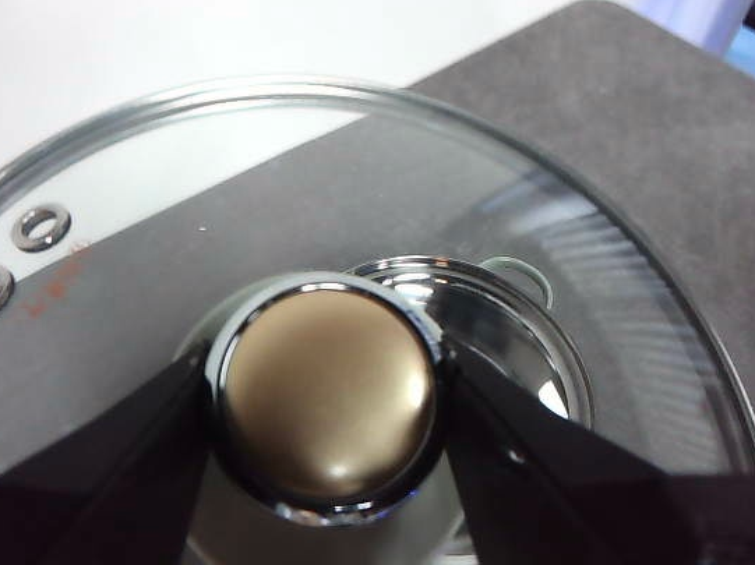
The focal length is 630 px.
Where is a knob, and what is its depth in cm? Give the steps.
Position in the image: (327, 406)
Edges: (325, 272), (325, 526)
Size in pixels = 526 − 272 = 254 px
Actual size ≈ 4.2 cm
Depth = focal length × actual size ÷ size in pixels = 630 × 4.2 ÷ 254 = 10.4 cm
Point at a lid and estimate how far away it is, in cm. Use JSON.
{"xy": [119, 175], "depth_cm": 70.9}
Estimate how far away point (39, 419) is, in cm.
60.4
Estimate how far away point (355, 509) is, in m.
0.098
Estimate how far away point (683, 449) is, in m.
0.544
